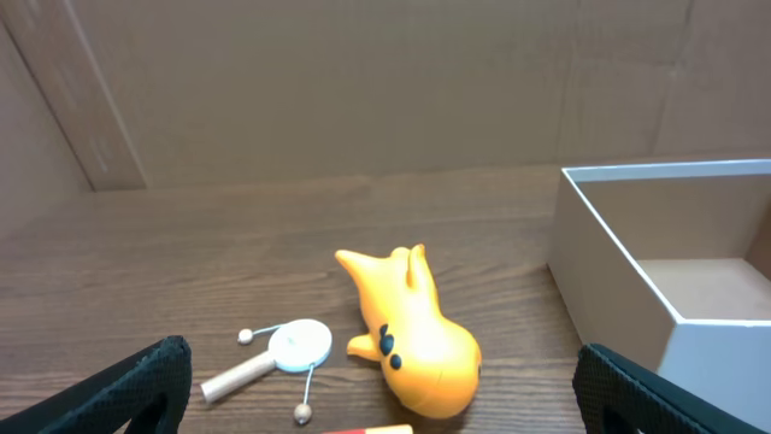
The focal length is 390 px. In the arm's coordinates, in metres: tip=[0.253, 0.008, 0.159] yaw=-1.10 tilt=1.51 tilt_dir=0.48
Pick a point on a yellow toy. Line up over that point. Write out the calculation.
Yellow toy: at (424, 349)
Where the gripper would land: below the picture
Gap right in the picture ~ 0.016 m
Gap up in the picture ~ 0.101 m
Picture right, in the arm's axes = (cos(yaw), sin(yaw)) = (cos(-1.10), sin(-1.10)) = (0.454, -0.891)
Picture up, in the arm's axes = (-sin(yaw), cos(yaw)) = (0.891, 0.454)
Move = gap right * picture right + gap up * picture up = 0.016 * (0.454, -0.891) + 0.101 * (0.891, 0.454) = (0.097, 0.032) m
Target = tip + move = (0.253, 0.008) + (0.097, 0.032) = (0.350, 0.040) m
Distance to move = sqrt(0.097**2 + 0.032**2) = 0.102 m
Lined up before moving (within 0.02 m)? 0.102 >= 0.02, so no
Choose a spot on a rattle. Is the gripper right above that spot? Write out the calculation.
Rattle: at (295, 355)
Where the gripper would land: below the picture
Gap right in the picture ~ -0.081 m
Gap up in the picture ~ 0.145 m
Picture right, in the arm's axes = (cos(yaw), sin(yaw)) = (cos(-1.10), sin(-1.10)) = (0.454, -0.891)
Picture up, in the arm's axes = (-sin(yaw), cos(yaw)) = (0.891, 0.454)
Move = gap right * picture right + gap up * picture up = -0.081 * (0.454, -0.891) + 0.145 * (0.891, 0.454) = (0.092, 0.138) m
Target = tip + move = (0.253, 0.008) + (0.092, 0.138) = (0.345, 0.146) m
Distance to move = sqrt(0.092**2 + 0.138**2) = 0.166 m
Lined up (within 0.02 m)? 0.166 >= 0.02, so no
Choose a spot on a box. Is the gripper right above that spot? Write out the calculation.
Box: at (659, 254)
Where the gripper would land: below the picture
Gap right in the picture ~ 0.252 m
Gap up in the picture ~ 0.241 m
Picture right, in the arm's axes = (cos(yaw), sin(yaw)) = (cos(-1.10), sin(-1.10)) = (0.454, -0.891)
Picture up, in the arm's axes = (-sin(yaw), cos(yaw)) = (0.891, 0.454)
Move = gap right * picture right + gap up * picture up = 0.252 * (0.454, -0.891) + 0.241 * (0.891, 0.454) = (0.329, -0.115) m
Target = tip + move = (0.253, 0.008) + (0.329, -0.115) = (0.582, -0.107) m
Distance to move = sqrt(0.329**2 + (-0.115)**2) = 0.349 m
Lined up (within 0.02 m)? 0.349 >= 0.02, so no
